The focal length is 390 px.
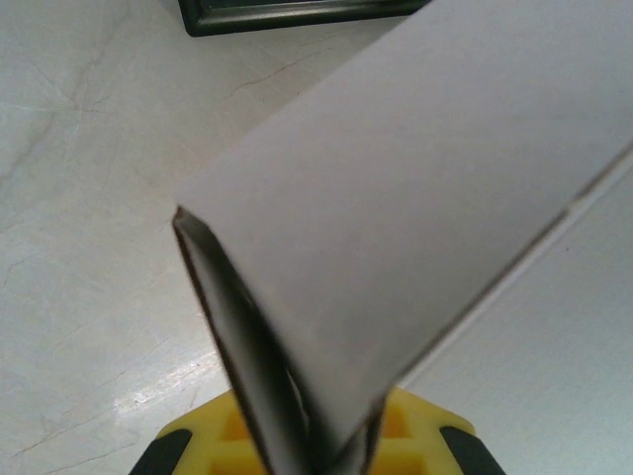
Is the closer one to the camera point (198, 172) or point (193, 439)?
point (193, 439)

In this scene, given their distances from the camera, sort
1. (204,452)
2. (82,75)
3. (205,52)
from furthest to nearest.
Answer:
(205,52) > (82,75) > (204,452)

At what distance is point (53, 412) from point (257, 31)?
0.732ft

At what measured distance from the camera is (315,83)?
0.729 ft

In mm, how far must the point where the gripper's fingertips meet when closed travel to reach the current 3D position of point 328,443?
34

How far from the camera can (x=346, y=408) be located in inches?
2.77

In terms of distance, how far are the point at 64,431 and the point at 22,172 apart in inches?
5.25

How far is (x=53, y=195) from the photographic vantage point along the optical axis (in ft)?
0.582

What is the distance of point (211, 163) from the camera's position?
0.205 metres

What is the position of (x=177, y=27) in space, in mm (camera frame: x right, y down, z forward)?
(-64, -102, 186)

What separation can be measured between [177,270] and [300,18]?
0.497 feet

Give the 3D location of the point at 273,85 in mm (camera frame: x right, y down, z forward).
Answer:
(-21, -84, 213)

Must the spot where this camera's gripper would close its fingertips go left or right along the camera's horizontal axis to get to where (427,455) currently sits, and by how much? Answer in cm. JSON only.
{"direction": "right", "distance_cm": 1.6}

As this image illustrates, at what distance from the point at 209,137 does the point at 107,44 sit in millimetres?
60

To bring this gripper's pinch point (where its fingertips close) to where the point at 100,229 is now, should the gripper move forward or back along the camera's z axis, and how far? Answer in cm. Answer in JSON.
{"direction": "forward", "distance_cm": 9.6}

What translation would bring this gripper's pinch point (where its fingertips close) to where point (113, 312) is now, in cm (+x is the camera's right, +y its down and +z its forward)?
(-10.3, 0.3, 10.6)

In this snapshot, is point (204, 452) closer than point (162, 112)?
Yes

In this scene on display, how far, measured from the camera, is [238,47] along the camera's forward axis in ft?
0.658

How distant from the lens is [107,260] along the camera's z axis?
19.3cm

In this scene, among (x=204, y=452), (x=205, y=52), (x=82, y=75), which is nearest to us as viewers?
(x=204, y=452)

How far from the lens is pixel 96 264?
0.628ft

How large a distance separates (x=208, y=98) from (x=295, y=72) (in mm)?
52

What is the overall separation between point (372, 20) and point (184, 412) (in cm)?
25.9

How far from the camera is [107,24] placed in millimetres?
173

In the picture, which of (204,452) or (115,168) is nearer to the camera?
(204,452)

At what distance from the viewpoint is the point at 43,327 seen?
186 mm

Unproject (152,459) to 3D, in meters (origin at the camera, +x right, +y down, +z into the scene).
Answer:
(-0.023, 0.032, 0.055)
